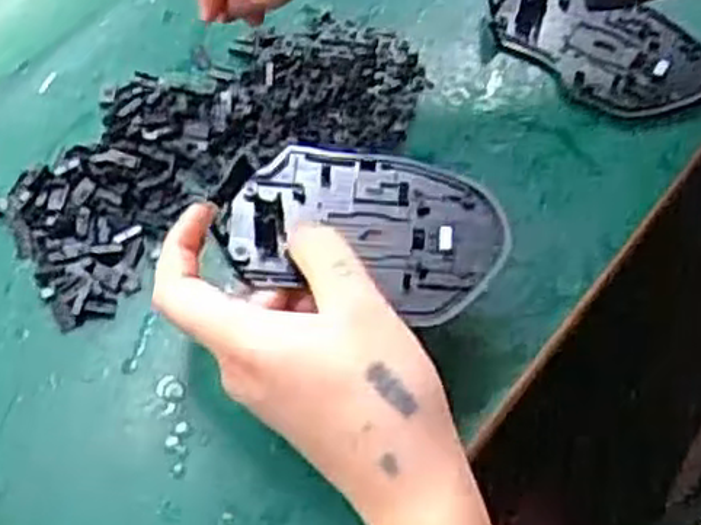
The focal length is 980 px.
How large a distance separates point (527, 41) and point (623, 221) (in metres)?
0.114

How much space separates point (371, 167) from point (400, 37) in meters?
0.128

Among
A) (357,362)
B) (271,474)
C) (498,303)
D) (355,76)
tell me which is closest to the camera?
(357,362)

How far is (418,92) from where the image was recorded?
497mm

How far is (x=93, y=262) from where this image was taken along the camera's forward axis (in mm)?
440

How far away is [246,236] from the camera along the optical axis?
40.1cm

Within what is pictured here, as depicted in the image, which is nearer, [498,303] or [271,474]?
[271,474]

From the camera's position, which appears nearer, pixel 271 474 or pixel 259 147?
pixel 271 474

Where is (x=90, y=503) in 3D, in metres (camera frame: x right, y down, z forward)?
(-0.105, 0.096, 0.397)

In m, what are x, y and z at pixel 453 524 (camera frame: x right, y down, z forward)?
(0.034, 0.088, 0.349)

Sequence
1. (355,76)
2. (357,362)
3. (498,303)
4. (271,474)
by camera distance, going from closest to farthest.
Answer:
1. (357,362)
2. (271,474)
3. (498,303)
4. (355,76)

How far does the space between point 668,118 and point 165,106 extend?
0.249 m

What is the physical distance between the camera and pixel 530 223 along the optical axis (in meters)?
0.464

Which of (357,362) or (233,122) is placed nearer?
(357,362)

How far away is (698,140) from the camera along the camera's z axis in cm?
49.1

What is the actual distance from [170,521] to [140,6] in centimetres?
28.3

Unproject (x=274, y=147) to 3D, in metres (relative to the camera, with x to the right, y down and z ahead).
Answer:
(-0.037, -0.056, 0.473)

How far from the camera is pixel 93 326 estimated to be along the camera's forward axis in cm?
43.0

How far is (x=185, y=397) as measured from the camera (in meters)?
0.420

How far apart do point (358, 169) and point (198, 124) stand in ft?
0.323

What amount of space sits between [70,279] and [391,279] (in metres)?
0.149

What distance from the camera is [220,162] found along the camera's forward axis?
46.9 centimetres

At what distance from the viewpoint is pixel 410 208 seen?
40.9 cm
